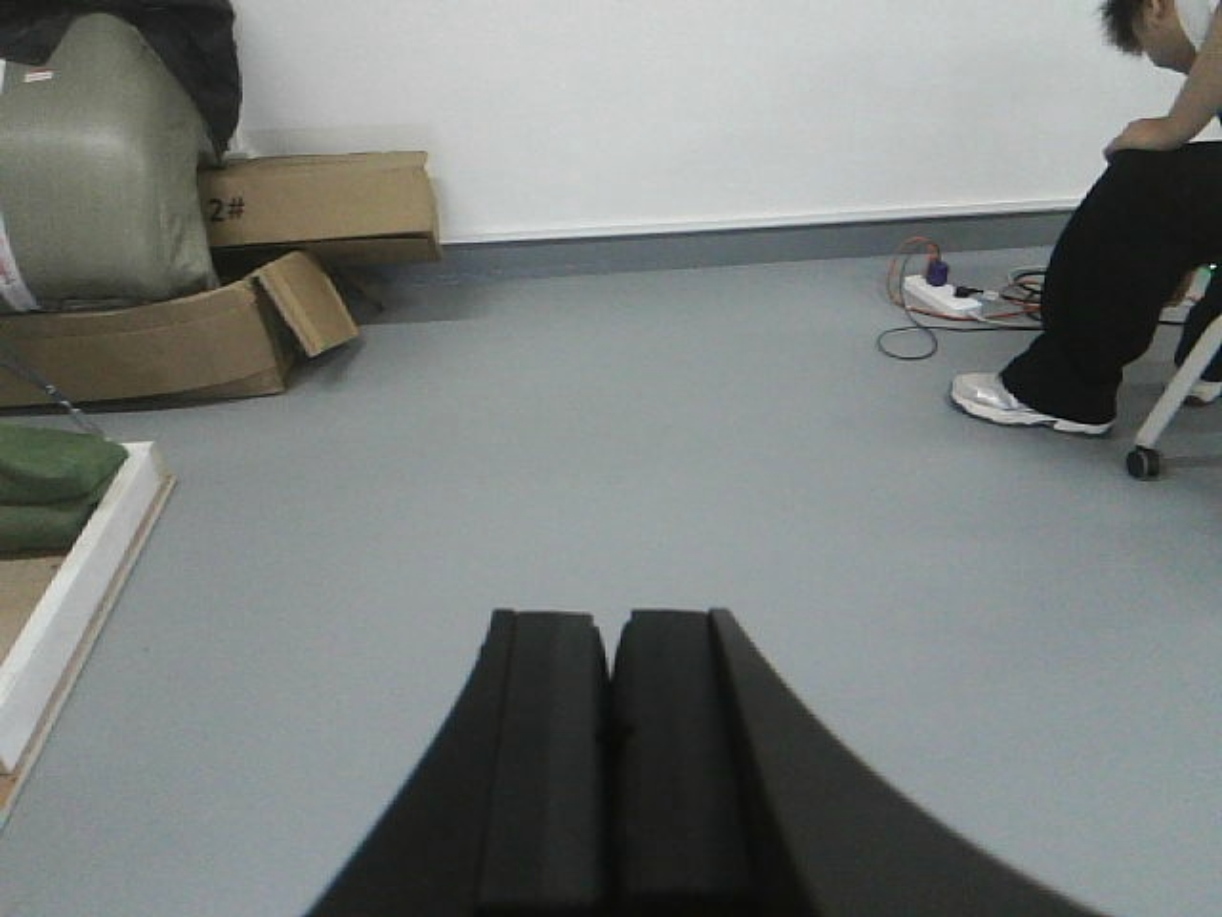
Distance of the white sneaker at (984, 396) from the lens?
About 74.5 inches.
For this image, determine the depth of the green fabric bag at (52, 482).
About 58.5 inches.
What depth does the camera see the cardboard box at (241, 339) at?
About 76.0 inches.
